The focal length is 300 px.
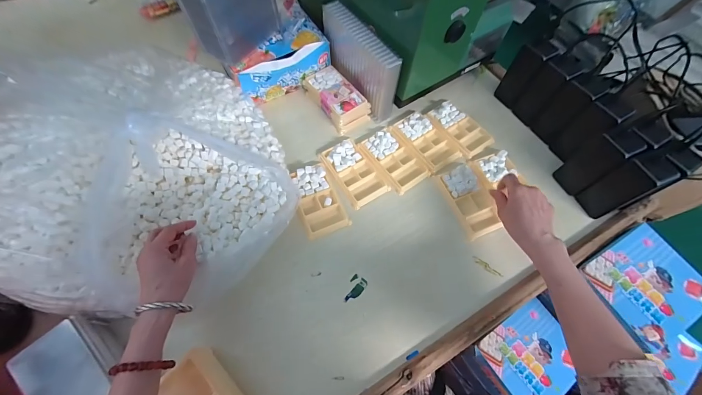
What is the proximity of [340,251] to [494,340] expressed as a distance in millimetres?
333

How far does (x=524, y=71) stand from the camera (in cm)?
58.8

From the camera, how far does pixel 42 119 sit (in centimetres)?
43.4

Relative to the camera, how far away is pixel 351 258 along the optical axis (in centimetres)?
50.2

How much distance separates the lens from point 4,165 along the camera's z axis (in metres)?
0.409

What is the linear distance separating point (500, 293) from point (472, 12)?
0.476 m

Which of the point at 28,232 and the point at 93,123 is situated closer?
the point at 28,232

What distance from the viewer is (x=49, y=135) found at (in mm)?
428

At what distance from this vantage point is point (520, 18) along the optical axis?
5.862 feet

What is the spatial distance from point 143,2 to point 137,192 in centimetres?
56.5

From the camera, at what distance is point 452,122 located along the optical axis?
0.629 m

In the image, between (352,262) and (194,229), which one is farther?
(352,262)

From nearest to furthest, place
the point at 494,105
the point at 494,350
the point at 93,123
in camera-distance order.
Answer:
1. the point at 93,123
2. the point at 494,350
3. the point at 494,105

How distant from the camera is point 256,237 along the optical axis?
1.495 feet

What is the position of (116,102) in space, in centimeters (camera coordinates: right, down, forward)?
(-35.5, -14.4, 45.3)

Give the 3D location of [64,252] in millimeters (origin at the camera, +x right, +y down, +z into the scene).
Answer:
(-378, 72, 395)

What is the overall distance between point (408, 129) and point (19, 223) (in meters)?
0.615

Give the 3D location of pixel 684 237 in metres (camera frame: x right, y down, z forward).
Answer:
(1.387, 0.165, 1.245)

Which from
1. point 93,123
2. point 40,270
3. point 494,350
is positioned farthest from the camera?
point 494,350

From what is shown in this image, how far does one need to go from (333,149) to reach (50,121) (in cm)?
42.8

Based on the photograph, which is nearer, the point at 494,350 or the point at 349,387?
the point at 349,387

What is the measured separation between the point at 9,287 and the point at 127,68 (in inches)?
14.61

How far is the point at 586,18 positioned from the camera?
4.779ft
